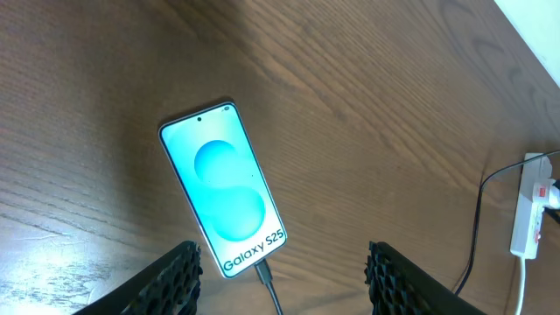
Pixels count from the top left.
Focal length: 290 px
Distance from the jaw tips to the phone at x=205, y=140 along the approach axis?
(A) 53 centimetres (B) 15 centimetres (C) 28 centimetres
Answer: B
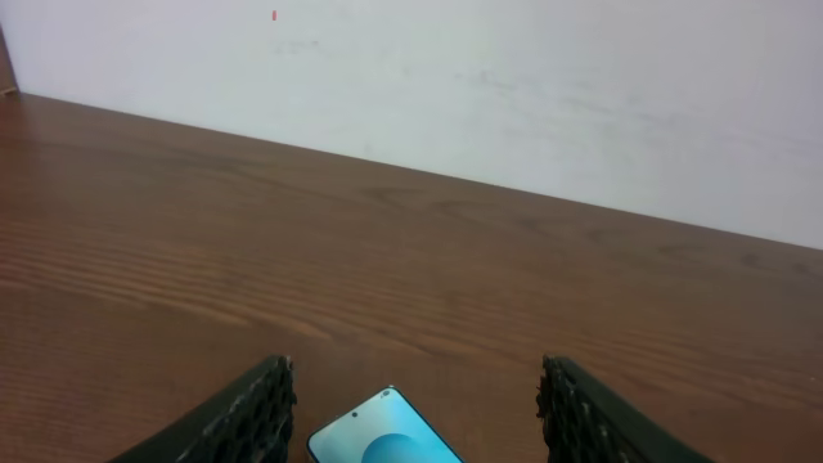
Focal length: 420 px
Distance from the jaw tips to the phone along the approach axis?
(A) 21 centimetres (B) 10 centimetres (C) 5 centimetres
Answer: B
